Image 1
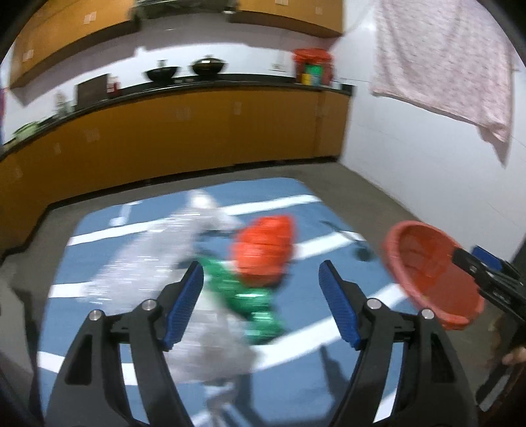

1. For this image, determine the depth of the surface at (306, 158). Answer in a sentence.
The camera is 2.00 metres from the surface at (306, 158).
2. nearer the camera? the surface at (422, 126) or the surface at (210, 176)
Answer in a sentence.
I'd say the surface at (422, 126).
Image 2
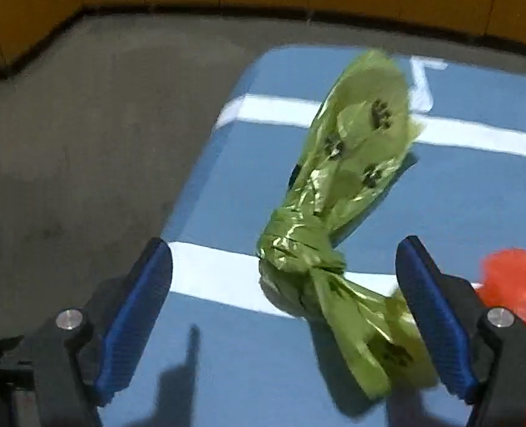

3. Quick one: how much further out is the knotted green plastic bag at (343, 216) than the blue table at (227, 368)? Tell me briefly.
Looks like 0.03 metres.
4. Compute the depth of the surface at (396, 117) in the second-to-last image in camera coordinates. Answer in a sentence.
I'd say 1.20 metres.
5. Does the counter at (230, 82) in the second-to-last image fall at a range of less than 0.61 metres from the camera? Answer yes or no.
No
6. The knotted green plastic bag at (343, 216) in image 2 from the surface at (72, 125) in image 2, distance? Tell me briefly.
Estimated: 1.14 metres.
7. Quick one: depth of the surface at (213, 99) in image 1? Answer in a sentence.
It's roughly 1.27 metres from the lens.
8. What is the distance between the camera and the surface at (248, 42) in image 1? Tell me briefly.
Around 1.47 metres.
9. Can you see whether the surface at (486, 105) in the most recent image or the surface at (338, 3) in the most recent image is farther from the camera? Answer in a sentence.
That's the surface at (338, 3) in the most recent image.
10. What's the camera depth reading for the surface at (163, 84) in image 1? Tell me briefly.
About 1.24 metres from the camera.
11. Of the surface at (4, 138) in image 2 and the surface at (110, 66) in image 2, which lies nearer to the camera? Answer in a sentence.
It's the surface at (4, 138) in image 2.
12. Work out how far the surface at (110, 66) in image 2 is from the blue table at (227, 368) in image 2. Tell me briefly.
Approximately 1.40 metres.
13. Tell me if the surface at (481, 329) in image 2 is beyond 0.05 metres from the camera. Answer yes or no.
Yes
